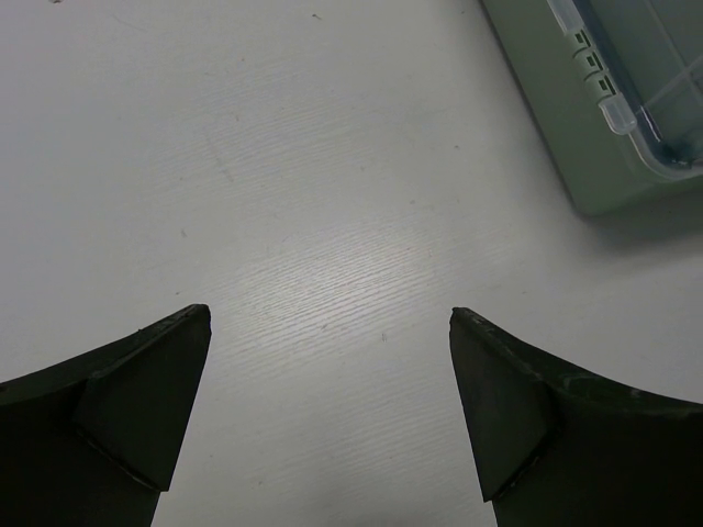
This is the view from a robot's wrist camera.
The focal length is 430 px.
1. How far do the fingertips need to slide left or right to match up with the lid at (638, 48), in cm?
18.9 cm right
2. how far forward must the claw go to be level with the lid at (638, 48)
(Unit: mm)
195 mm
